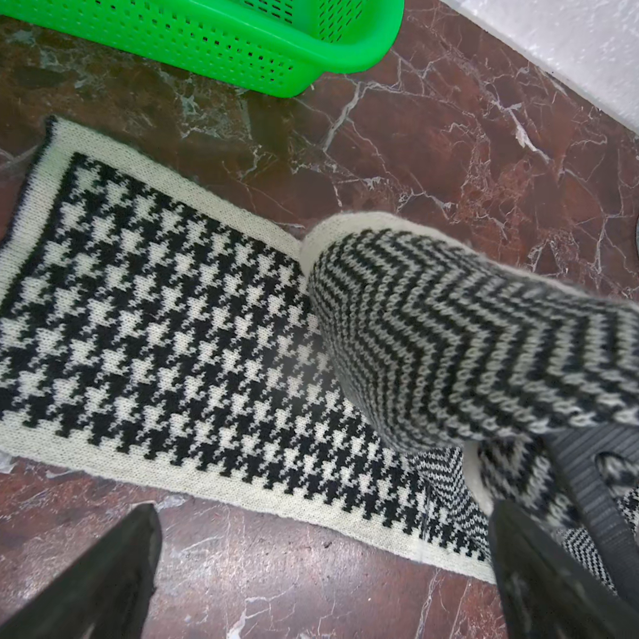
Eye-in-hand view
> Left or right: where is the green basket at pixel x=263, y=45 relative to the jaws?
Left.
> How far ahead, along the approach direction, is the green basket at pixel x=263, y=45 from the gripper fingers?
~18.9 cm.
> Using the camera on the wrist, should the hand be nudged up or down to point right at the green basket at pixel x=263, y=45?
Up.
